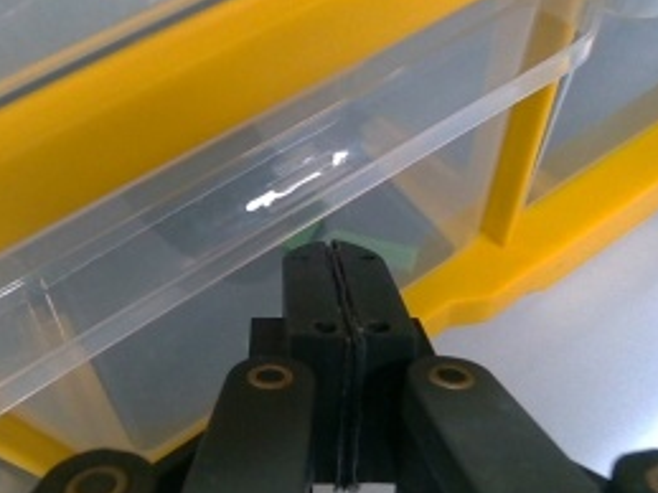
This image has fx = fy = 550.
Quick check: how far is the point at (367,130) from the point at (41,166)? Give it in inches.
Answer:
1.8 inches.
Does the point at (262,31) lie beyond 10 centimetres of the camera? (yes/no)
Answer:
No.
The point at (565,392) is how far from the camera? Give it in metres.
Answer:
0.156 metres.
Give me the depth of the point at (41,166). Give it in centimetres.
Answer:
5.8 centimetres.
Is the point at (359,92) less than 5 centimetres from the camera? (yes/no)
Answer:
No.
